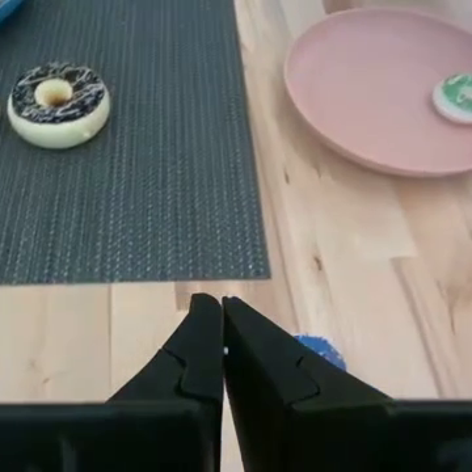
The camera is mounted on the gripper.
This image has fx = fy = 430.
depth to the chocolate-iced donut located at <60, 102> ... 0.348 meters
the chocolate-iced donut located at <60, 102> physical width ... 0.080 meters
